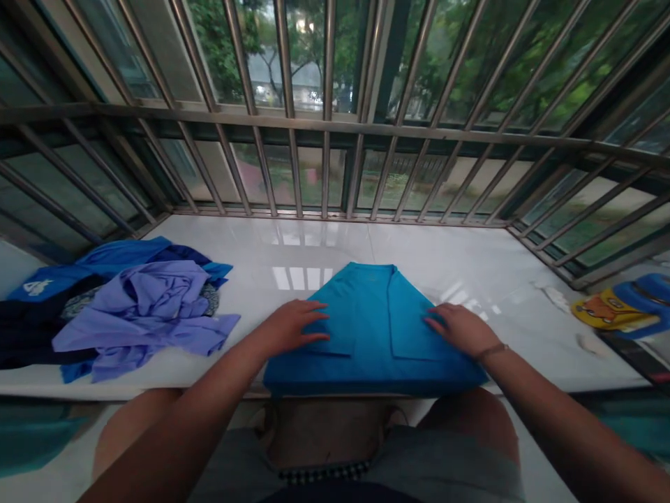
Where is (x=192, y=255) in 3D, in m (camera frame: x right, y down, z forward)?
(-0.441, 0.014, 0.700)

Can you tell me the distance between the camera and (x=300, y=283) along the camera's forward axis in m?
1.432

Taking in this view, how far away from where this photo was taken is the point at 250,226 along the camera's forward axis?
93.8cm

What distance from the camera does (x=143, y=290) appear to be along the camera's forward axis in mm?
470

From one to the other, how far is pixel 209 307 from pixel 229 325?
83 mm

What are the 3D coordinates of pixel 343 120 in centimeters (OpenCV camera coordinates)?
(2.5, -48.5, 58.3)

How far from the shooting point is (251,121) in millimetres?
571

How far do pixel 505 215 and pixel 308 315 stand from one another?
101.5 centimetres

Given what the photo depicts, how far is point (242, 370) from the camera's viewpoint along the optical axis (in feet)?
1.144

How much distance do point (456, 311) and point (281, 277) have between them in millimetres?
1104

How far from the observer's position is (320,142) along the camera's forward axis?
691mm

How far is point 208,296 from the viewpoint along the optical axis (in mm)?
565

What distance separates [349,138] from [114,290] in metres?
0.761

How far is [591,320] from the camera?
54.5 centimetres

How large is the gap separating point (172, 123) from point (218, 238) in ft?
2.045

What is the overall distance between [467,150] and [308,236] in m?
0.731

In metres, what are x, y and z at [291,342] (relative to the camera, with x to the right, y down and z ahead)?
(-0.080, 0.224, 0.422)

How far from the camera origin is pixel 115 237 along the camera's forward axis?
71.9 centimetres
